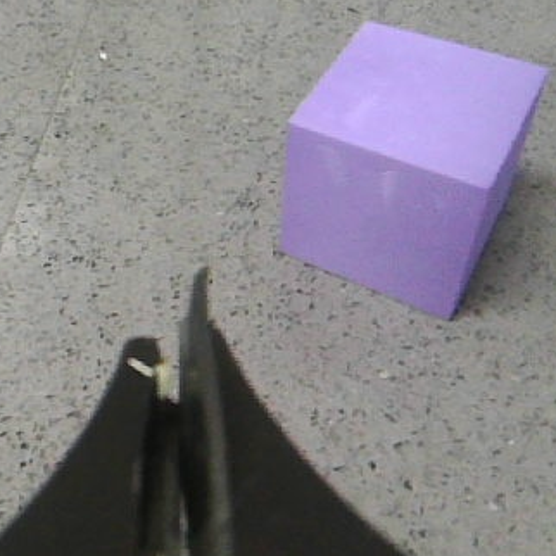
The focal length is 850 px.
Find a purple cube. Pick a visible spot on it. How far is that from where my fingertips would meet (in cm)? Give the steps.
Where the fingertips would meet: at (182, 399), depth ≈ 11.7 cm
Purple cube: at (410, 133), depth ≈ 24.4 cm
Forward = object depth - fingertip depth = 24.4 - 11.7 = 12.7 cm
Right of the fingertips ≈ 6.8 cm
Down from the fingertips ≈ -4.1 cm
Straight-line distance = √(forward² + right² + down²) = √(12.7² + 6.8² + (-4.1)²) = 15.0 cm
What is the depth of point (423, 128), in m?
0.24
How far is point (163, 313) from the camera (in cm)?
27.6
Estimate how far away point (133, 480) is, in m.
0.08
